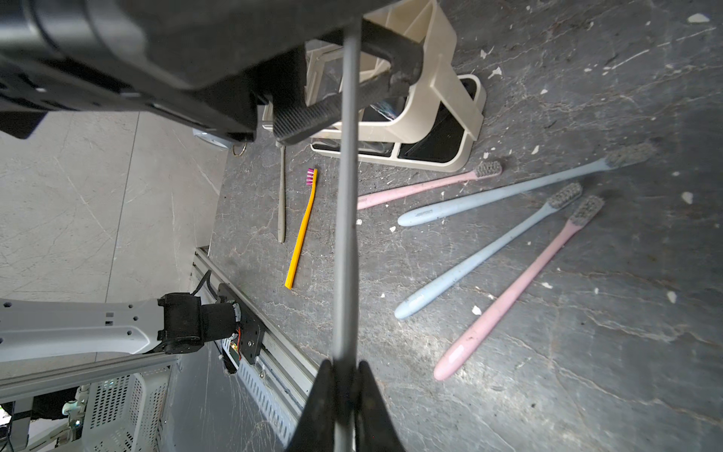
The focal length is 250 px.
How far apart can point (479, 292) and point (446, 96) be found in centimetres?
15.5

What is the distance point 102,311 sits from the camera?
0.335 meters

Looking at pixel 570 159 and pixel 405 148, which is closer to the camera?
pixel 570 159

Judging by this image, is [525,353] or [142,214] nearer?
[525,353]

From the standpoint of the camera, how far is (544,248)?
0.198m

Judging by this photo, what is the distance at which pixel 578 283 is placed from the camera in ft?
0.597

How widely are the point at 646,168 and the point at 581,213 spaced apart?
0.042m

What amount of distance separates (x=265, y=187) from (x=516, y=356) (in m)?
0.452

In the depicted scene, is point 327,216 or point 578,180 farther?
point 327,216

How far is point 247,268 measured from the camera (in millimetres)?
508

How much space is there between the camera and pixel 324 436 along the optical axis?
0.194 ft

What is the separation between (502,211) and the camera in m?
0.220

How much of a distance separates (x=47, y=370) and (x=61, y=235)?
28.5cm

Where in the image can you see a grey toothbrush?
(346, 214)

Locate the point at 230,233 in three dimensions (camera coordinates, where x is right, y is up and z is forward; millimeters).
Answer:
(-271, -15, 582)

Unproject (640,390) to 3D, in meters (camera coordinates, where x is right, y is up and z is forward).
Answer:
(0.182, -0.095, 0.158)

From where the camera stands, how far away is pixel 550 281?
193 mm

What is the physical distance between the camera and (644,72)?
17.2cm
